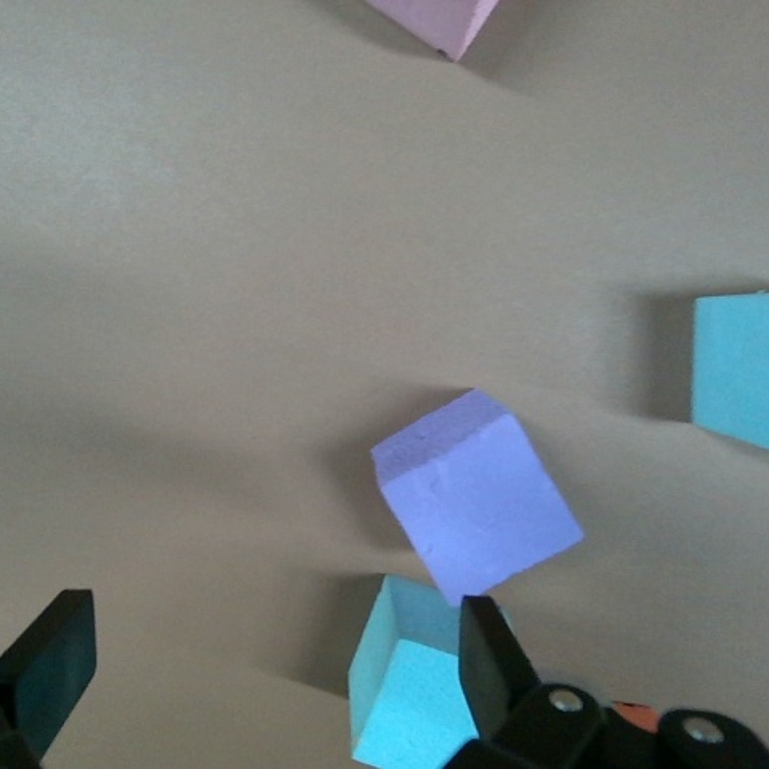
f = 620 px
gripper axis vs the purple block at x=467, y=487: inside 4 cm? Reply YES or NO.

NO

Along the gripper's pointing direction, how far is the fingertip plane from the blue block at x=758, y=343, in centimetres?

8.2 cm

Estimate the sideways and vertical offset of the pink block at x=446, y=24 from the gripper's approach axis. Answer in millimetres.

right: 62 mm and up: 201 mm

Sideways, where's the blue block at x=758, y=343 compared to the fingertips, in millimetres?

right: 181 mm

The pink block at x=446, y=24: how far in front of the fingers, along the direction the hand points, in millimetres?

102 mm

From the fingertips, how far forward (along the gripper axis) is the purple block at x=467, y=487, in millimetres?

77 mm

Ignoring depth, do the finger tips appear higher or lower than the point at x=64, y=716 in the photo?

higher

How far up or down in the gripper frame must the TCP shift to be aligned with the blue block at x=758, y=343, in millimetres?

up: 74 mm

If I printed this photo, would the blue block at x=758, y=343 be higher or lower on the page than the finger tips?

higher

